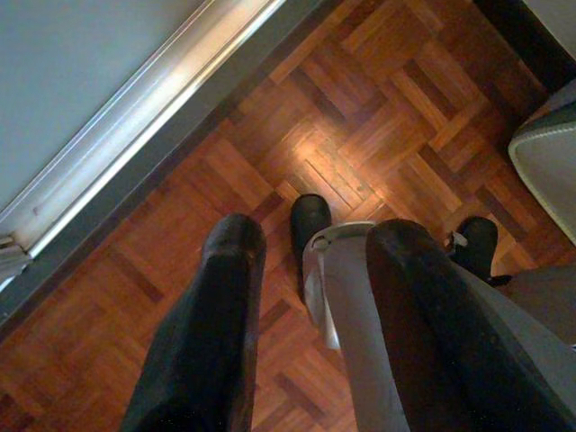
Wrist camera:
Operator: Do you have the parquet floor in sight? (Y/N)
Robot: Y
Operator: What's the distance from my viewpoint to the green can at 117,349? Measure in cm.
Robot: not in the image
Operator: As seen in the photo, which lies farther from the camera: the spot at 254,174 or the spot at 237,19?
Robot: the spot at 254,174
